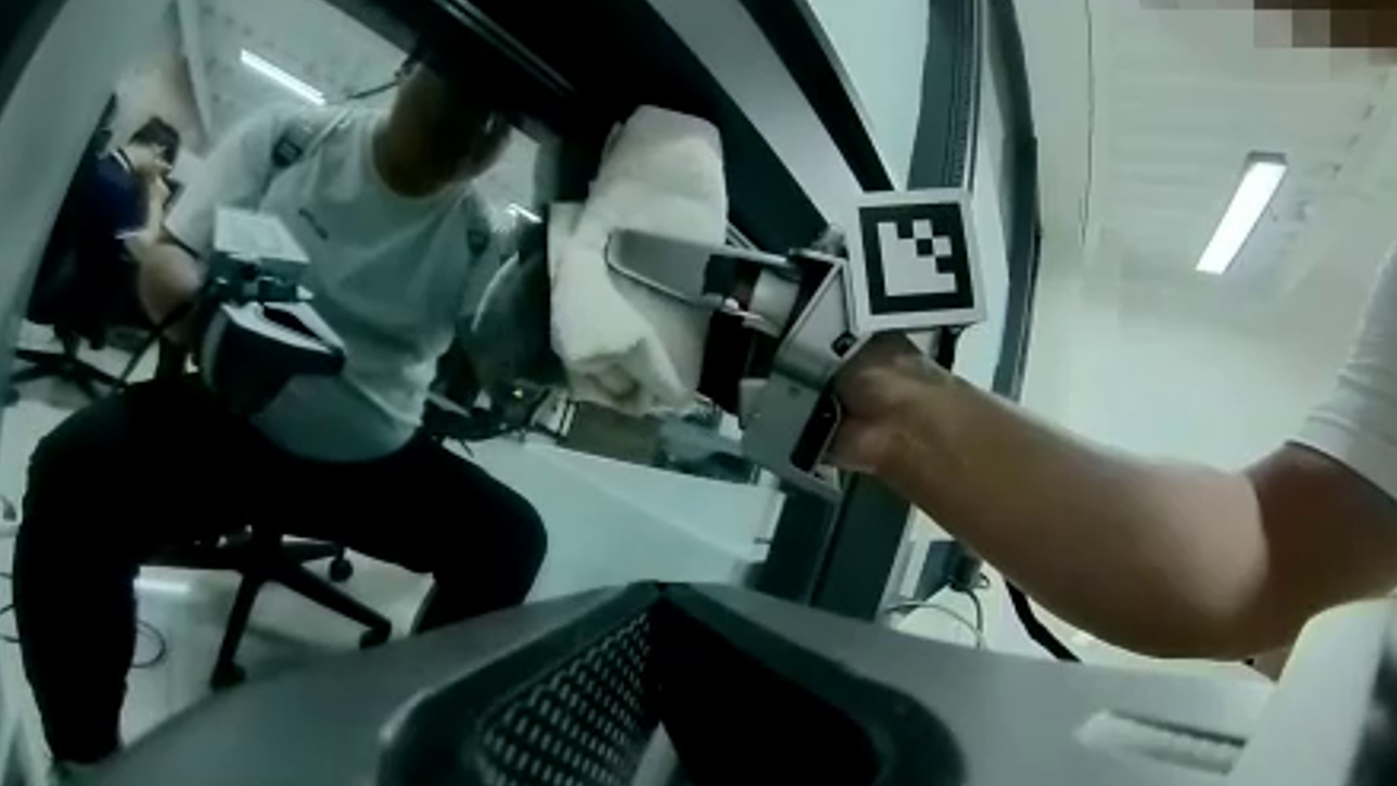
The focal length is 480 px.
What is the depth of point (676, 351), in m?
0.265
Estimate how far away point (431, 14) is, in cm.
22.0
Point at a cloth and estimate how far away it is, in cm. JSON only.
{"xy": [628, 342], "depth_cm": 25.1}
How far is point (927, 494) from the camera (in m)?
0.235
